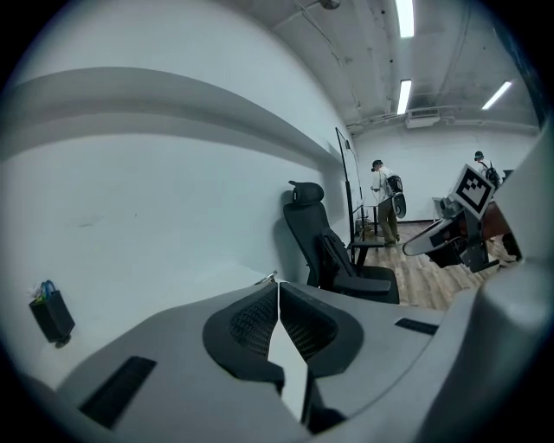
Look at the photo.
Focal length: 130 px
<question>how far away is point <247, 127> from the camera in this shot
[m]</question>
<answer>0.67</answer>
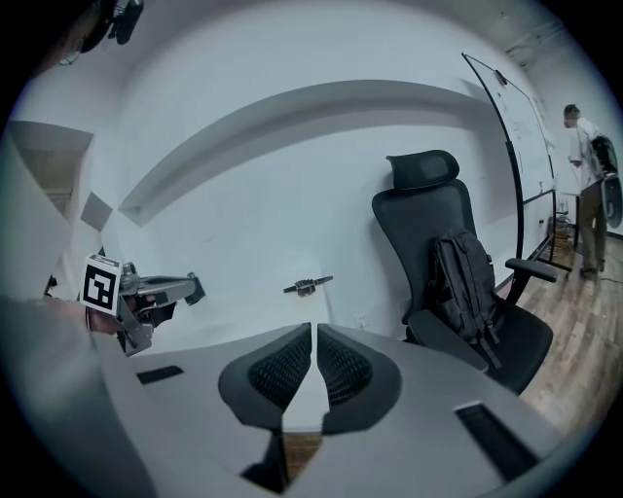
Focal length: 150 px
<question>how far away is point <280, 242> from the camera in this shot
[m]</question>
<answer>0.72</answer>
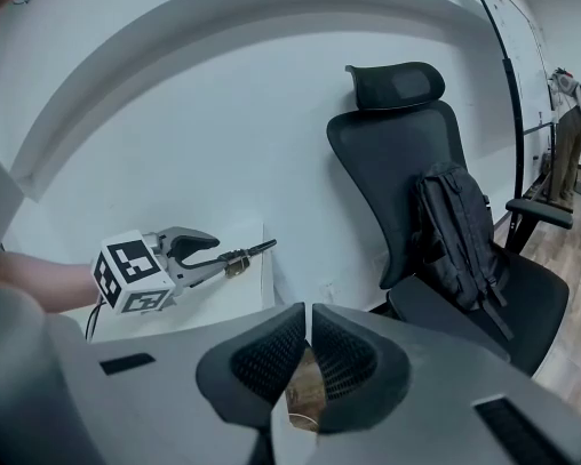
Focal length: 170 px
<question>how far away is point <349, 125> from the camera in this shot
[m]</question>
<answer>0.43</answer>
